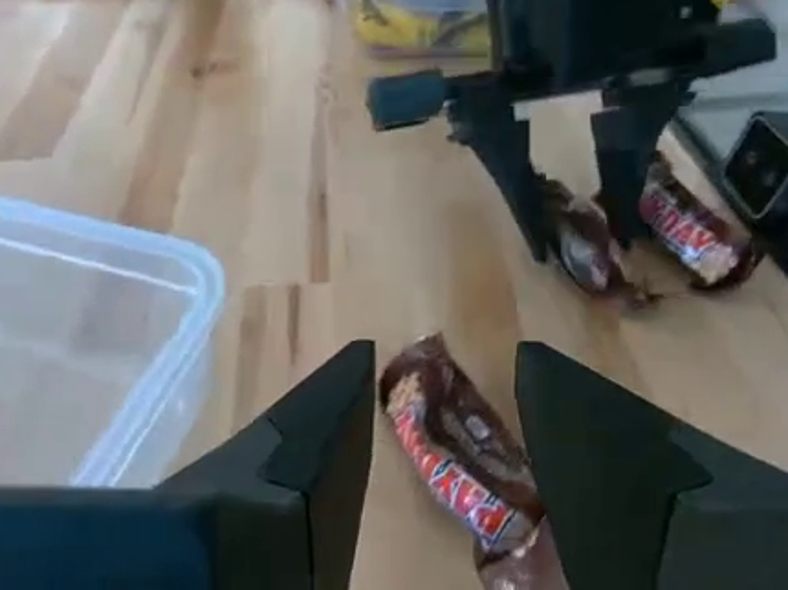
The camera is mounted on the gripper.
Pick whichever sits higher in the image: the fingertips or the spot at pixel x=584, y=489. the fingertips
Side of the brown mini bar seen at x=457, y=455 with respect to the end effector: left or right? right
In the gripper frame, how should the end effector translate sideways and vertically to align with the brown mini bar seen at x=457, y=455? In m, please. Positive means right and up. (0.01, -0.08)
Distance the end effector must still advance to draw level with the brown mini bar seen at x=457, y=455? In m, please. 0.08
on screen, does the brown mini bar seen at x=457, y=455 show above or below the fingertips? below
